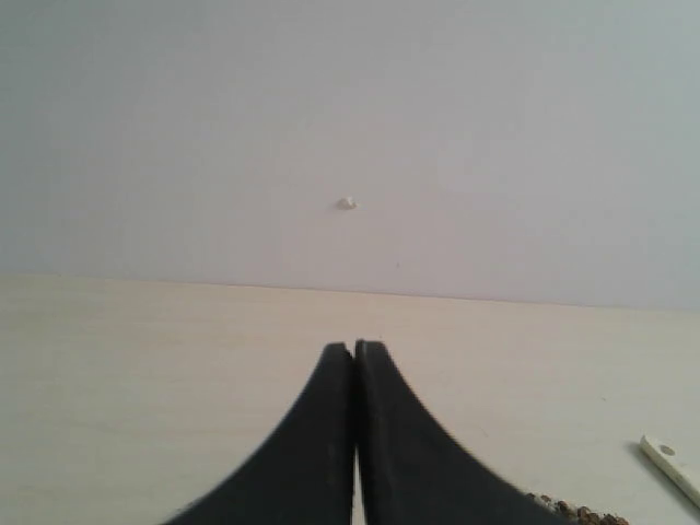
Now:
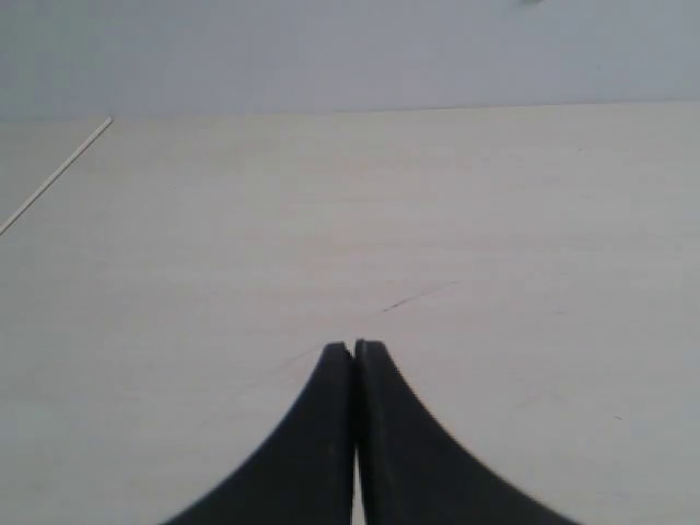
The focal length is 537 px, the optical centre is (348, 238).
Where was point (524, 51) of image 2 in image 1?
[337, 247]
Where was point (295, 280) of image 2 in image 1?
[82, 473]
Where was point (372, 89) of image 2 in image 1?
[199, 263]
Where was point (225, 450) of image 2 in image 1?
out of view
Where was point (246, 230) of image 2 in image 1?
[33, 410]
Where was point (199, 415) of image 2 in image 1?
out of view
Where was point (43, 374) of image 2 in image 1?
out of view
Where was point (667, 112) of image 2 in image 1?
[449, 308]
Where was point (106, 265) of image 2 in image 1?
out of view
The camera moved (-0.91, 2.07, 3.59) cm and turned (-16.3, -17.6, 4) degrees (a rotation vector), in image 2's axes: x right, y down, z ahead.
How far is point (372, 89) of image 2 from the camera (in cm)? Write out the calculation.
Same point in image 1: (199, 263)
Lens distortion: small
Without the rotation = (199, 263) rotated by (16.3, 17.6, -4) degrees = (364, 113)
Parallax in y = 113 - 89 = 24 px
Pixels from centre = 113 - 238 = -125 px
Depth = (focal length × move down - pixels from centre × move ahead) / parallax = (537 × 2.07 - (-125) × 3.59) / 24 = (1111.59 - (-448.75)) / 24 = 1560.34 / 24 = 65.0 cm
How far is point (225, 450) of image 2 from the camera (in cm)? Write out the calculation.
Same point in image 1: out of view, so can't triangulate
Estimated depth ≈ 30.1 cm
